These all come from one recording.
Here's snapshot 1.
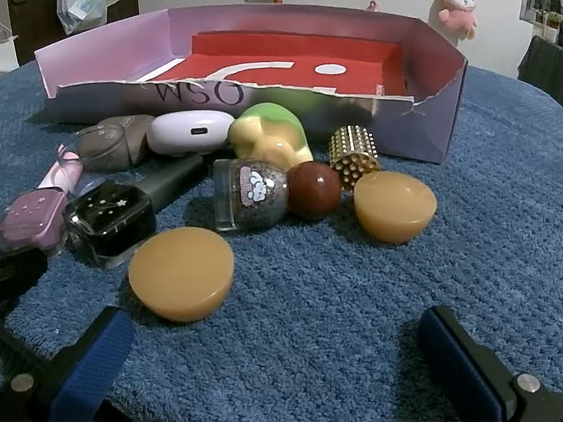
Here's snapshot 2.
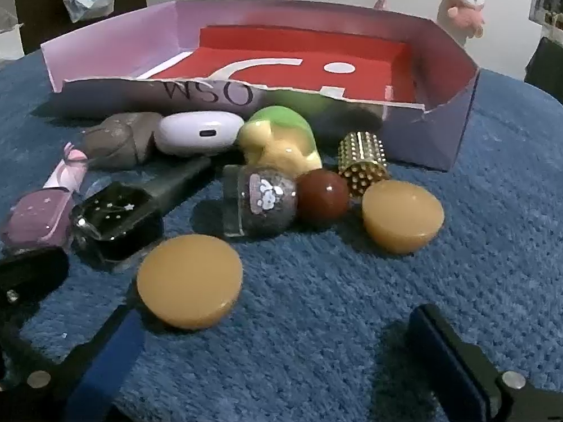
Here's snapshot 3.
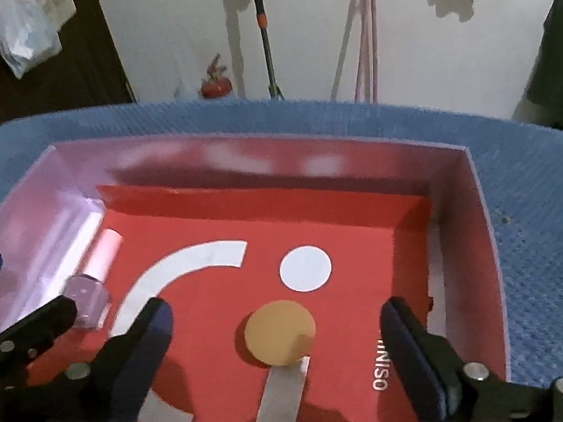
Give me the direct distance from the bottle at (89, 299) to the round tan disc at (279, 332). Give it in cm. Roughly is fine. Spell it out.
Thirteen centimetres.

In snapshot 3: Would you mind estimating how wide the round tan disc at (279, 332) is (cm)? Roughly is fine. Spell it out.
Four centimetres.

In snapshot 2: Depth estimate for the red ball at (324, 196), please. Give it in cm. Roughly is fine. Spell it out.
Fifteen centimetres.

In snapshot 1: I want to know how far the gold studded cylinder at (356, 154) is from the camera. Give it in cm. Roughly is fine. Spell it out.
Sixteen centimetres.

